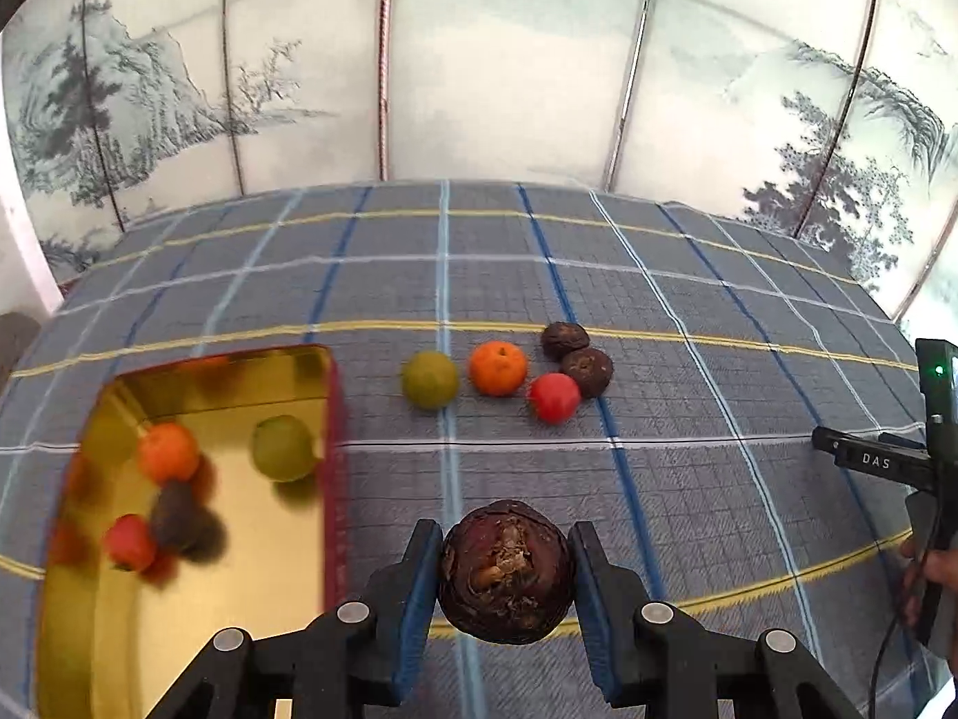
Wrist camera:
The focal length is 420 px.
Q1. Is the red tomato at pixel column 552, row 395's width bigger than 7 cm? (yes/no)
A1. No

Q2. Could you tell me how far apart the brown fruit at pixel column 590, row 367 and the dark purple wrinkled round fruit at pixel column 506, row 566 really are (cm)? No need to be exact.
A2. Roughly 20 cm

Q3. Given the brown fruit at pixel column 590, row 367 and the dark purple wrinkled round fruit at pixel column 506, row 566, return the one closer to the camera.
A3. The dark purple wrinkled round fruit

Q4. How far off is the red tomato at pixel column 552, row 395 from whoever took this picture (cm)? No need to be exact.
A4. Roughly 25 cm

